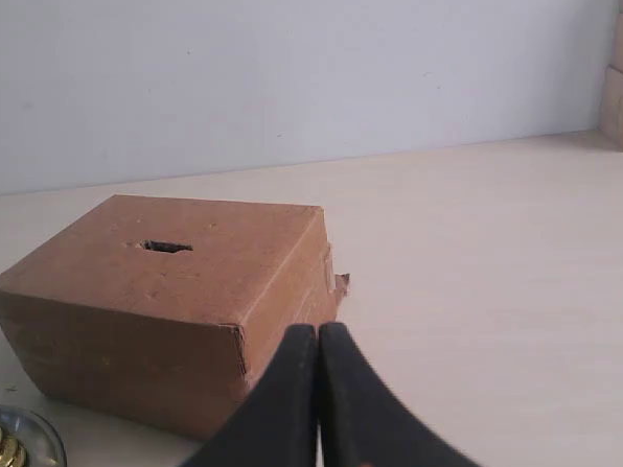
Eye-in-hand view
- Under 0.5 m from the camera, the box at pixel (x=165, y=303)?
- Yes.
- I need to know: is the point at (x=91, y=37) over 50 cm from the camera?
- Yes.
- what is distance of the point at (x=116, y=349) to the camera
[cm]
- Roughly 32.8 cm.
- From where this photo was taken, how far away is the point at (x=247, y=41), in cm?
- Roughly 63.2 cm.
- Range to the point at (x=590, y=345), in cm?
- Roughly 37.1 cm.
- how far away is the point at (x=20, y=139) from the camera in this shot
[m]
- Roughly 0.734 m.
